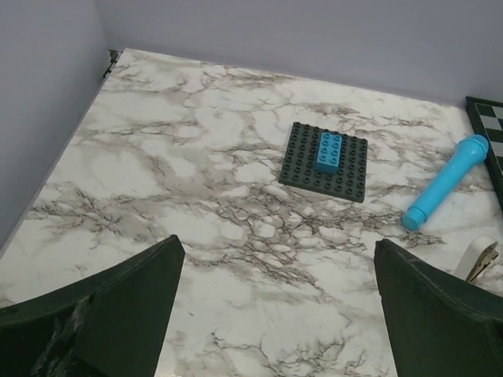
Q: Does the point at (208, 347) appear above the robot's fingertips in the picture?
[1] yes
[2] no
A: 2
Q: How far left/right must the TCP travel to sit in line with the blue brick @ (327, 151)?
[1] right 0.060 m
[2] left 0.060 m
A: 1
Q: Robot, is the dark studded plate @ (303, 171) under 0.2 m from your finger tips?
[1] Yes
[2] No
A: 2
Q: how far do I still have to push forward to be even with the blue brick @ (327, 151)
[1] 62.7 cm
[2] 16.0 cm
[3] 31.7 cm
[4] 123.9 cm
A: 3
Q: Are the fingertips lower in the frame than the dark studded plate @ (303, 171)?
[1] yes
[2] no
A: 1
